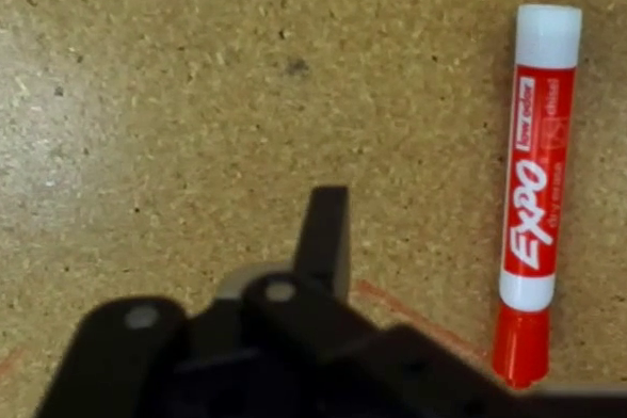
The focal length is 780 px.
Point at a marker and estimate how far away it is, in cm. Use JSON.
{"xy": [536, 171], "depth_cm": 23.4}
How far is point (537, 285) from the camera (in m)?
0.241
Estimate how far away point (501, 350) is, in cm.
25.2
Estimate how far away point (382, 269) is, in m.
0.255
